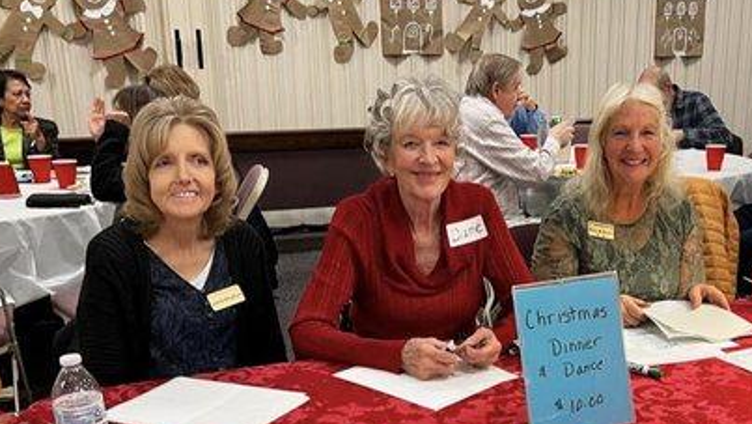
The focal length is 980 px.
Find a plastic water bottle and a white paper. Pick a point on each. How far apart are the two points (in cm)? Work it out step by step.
Plastic water bottle: pixel (84, 419), depth ≈ 132.0 cm
White paper: pixel (208, 409), depth ≈ 150.1 cm
Offset in the image plane ≈ 12.4 cm
Depth offset = 150.1 − 132.0 = 18.1 cm
Distance = √(offset in the image plane² + depth offset²) = √(12.4² + 18.1²) = 21.9 cm
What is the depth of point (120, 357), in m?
1.822
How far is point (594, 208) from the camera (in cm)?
212.2
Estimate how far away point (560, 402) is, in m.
1.393
